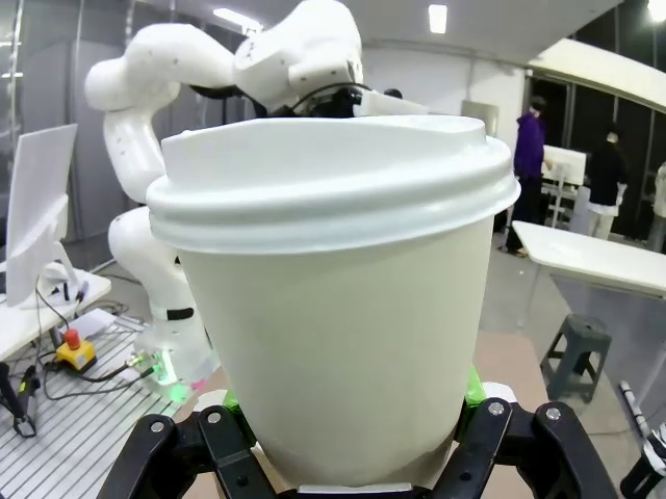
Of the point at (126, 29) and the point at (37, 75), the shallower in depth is the point at (37, 75).
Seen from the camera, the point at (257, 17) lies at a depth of 4.04 m.
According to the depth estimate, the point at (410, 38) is 4.93 m from the camera.
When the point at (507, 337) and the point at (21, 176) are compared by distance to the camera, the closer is the point at (21, 176).
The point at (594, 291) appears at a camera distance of 3.26 m.
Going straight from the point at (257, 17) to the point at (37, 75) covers 2.78 m.
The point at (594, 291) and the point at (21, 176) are 4.32 m apart.
